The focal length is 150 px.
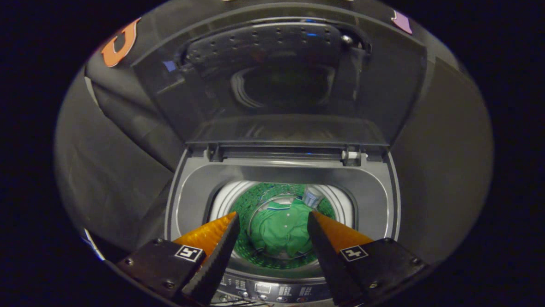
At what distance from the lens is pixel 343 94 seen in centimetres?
14.6

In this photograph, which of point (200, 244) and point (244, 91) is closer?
point (200, 244)

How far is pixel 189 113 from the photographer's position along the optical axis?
0.622 feet

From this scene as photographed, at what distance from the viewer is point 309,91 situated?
0.151 m

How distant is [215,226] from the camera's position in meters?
0.114

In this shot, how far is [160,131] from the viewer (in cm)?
65.3

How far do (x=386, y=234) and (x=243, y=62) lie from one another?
0.300 meters

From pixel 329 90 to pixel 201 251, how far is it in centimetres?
20.3

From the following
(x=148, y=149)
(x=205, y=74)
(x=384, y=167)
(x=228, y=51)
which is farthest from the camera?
(x=148, y=149)

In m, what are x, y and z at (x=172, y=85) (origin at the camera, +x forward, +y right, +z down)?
(0.148, -0.138, -0.108)

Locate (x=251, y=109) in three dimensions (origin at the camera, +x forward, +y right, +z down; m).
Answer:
(0.181, -0.028, -0.064)

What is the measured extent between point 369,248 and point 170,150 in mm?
1012

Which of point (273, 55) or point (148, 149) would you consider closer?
point (273, 55)

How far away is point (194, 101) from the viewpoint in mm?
172

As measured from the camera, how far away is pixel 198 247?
0.075m

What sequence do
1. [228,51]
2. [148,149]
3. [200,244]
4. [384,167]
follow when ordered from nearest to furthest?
[200,244]
[228,51]
[384,167]
[148,149]

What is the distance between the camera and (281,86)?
151 millimetres

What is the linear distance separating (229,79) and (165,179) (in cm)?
99.7

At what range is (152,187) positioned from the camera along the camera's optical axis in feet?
2.324

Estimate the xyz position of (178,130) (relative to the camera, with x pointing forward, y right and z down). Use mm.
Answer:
(219, -164, -47)

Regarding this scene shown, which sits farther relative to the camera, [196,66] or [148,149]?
[148,149]

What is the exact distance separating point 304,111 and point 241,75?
9.0 cm
